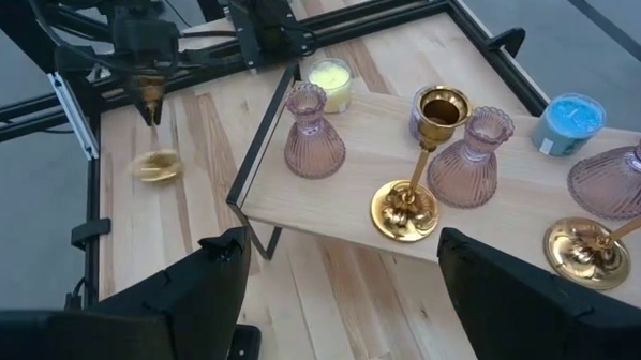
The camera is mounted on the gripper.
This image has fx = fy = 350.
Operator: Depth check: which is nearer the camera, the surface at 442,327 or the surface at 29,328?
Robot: The surface at 29,328 is closer.
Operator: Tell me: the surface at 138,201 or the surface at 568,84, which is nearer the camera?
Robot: That's the surface at 138,201.
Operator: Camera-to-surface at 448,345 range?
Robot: Its depth is about 41.9 cm.
